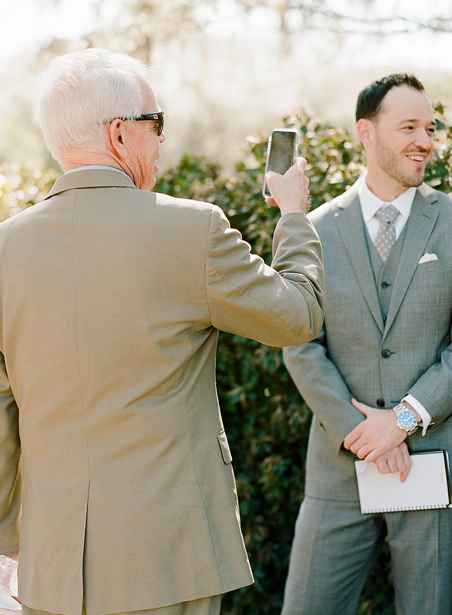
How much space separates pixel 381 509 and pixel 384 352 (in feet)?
1.81

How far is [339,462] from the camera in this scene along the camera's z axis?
9.81 ft

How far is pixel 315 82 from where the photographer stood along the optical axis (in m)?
12.8

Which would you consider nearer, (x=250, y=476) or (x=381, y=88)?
(x=381, y=88)

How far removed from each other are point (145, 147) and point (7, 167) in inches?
106

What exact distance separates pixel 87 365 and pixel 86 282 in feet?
0.67

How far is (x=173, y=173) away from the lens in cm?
408

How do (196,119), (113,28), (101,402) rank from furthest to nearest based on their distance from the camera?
(196,119)
(113,28)
(101,402)

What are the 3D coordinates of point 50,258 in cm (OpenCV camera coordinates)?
(-44, -12, 202)

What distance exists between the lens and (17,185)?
452 centimetres

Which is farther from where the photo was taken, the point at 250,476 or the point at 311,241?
the point at 250,476

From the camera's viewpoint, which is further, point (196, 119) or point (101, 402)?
point (196, 119)

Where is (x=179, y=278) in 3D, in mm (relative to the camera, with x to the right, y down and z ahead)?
(-114, -71, 1982)

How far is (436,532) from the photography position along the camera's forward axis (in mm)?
2856

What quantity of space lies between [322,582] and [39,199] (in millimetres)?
2479

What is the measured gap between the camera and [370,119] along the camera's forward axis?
3.06 metres

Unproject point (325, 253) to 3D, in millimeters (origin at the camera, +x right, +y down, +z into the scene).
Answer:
(369, -199, 3050)

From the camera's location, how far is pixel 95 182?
6.73ft

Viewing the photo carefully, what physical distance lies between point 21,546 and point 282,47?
5.36 meters

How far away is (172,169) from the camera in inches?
162

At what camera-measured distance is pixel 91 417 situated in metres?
2.02

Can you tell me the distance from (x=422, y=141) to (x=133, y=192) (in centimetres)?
134

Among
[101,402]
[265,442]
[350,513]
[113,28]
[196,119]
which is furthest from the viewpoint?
[196,119]
